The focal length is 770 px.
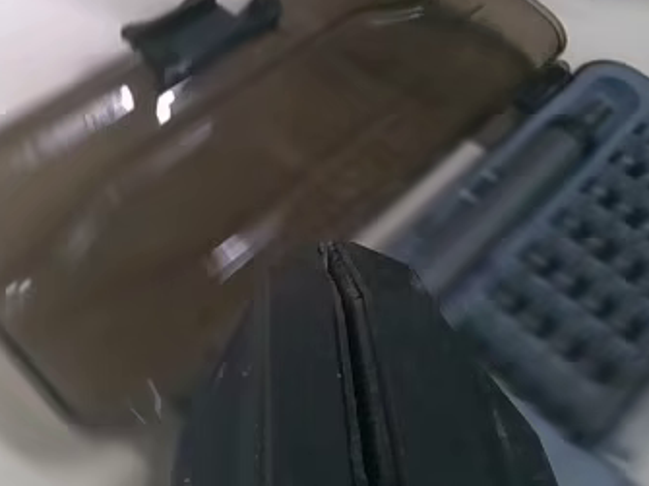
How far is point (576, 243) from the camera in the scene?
206mm

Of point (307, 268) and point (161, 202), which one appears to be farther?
point (161, 202)

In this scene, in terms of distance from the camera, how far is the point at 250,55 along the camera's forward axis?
0.236 metres

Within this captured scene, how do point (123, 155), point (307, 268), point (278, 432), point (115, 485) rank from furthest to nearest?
point (123, 155) > point (115, 485) > point (307, 268) > point (278, 432)

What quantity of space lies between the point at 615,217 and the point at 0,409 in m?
0.165

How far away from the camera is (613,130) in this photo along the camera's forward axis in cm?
23.2

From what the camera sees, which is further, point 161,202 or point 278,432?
point 161,202

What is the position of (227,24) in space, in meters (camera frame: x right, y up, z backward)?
(-0.030, 0.068, -0.235)

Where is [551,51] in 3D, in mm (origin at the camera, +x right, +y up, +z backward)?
(74, 63, -255)

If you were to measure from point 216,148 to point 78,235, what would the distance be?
0.155 ft

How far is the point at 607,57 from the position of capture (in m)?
0.277

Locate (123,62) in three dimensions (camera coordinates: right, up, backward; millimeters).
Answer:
(-61, 55, -227)

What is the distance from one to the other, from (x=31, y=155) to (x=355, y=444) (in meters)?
0.169

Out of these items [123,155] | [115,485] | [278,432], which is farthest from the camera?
[123,155]

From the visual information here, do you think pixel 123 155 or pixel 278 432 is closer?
pixel 278 432

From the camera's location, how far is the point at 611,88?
0.244 meters

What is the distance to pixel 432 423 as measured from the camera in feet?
0.215

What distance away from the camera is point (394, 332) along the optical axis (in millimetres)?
74

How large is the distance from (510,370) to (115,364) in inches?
3.63

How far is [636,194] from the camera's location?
0.219 meters

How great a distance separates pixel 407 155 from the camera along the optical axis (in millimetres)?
227

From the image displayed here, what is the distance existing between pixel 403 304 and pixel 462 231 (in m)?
0.121
